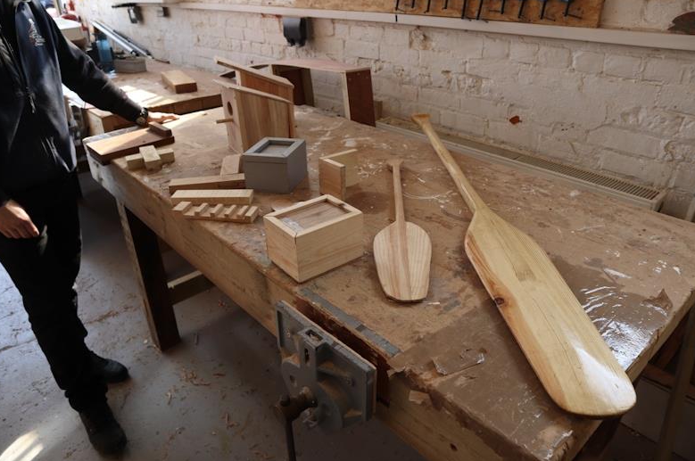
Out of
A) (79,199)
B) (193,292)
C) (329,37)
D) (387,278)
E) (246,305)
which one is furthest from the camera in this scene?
(79,199)

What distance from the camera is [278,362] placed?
2.10 metres

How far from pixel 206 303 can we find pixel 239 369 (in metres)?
0.55

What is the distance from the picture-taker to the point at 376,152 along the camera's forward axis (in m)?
1.65

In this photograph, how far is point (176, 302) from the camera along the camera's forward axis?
2.14 meters

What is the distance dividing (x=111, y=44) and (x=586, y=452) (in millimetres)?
4801

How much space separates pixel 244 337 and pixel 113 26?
12.4ft

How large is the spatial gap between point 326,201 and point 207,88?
2.01 m

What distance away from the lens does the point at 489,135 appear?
6.94 ft

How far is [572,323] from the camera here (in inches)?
32.0

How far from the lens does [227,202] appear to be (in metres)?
1.28

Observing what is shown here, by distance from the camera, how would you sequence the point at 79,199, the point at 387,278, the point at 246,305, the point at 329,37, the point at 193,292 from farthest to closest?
the point at 79,199 > the point at 329,37 > the point at 193,292 > the point at 246,305 > the point at 387,278

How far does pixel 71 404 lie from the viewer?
168 centimetres

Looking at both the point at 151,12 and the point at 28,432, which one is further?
the point at 151,12

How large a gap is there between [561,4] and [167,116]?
1556 millimetres

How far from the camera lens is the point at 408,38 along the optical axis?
225 centimetres

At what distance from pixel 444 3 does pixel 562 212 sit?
1.19 metres

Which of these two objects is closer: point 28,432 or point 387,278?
point 387,278

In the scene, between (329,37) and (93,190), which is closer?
(329,37)

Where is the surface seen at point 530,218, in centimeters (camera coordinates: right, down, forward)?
(45, -3, 121)

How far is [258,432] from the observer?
1.78 meters

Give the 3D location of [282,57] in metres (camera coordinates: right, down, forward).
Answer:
(-0.39, -1.04, 2.94)

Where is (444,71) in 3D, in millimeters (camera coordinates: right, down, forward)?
(431, -704, 2171)
